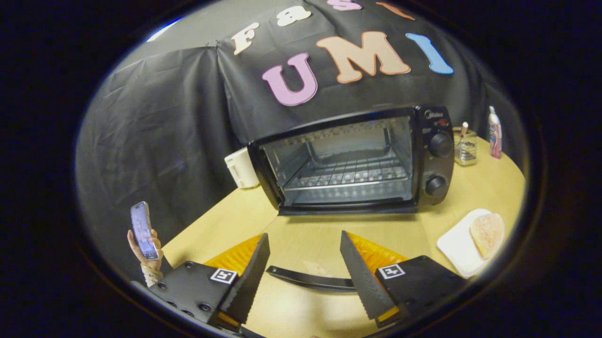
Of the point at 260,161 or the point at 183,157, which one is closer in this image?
the point at 260,161

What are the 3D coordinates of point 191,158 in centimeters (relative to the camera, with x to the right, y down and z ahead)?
(-62.4, -10.1, 67.2)

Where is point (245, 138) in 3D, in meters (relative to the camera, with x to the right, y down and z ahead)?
(-0.393, -0.279, 0.940)

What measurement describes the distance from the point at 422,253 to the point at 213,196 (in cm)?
94.8

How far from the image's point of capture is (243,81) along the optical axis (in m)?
0.735

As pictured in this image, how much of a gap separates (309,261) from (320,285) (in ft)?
0.233

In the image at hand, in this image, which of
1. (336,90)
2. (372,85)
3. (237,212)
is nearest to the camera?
(237,212)

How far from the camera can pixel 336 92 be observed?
1.959 feet

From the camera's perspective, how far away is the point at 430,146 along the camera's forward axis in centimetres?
15.5

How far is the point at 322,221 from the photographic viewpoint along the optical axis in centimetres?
30.1

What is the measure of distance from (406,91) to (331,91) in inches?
13.70

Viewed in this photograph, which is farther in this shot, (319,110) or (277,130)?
(277,130)

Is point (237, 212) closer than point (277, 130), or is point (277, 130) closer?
point (237, 212)

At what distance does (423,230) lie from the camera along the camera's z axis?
18.4cm

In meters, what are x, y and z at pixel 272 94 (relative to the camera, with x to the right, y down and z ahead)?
(-0.182, -0.509, 0.728)

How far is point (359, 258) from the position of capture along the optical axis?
0.280ft

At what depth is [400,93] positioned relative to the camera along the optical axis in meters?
0.476

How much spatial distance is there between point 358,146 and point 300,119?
1.444 ft

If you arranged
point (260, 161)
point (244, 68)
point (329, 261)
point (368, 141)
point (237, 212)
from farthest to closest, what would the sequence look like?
1. point (244, 68)
2. point (237, 212)
3. point (368, 141)
4. point (260, 161)
5. point (329, 261)

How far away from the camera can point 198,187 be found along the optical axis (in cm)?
70.9

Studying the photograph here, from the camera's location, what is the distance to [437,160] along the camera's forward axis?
0.161m

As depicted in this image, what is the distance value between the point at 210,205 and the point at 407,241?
36.08 inches

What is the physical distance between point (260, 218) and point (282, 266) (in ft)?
0.641
